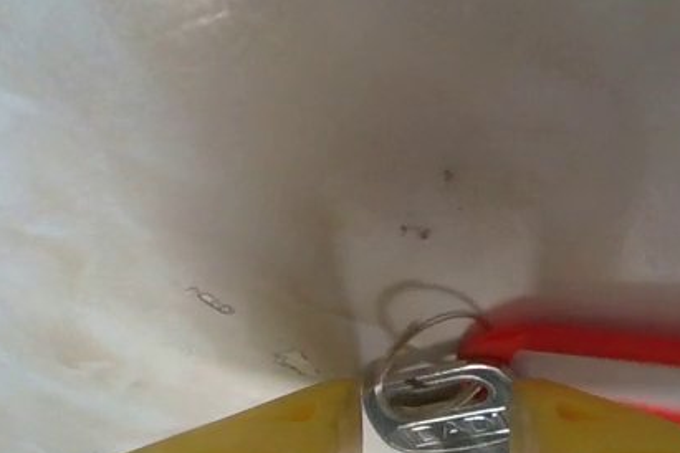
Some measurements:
Which side of the frame, left or right, holds the red plastic tag @ column 632, row 369?
A: right
B: left
-> A
Counting pixel columns from the left edge, does the red plastic tag @ column 632, row 369 sit in a lower-numbered column than the key @ column 437, row 409?
A: no
B: yes
-> A
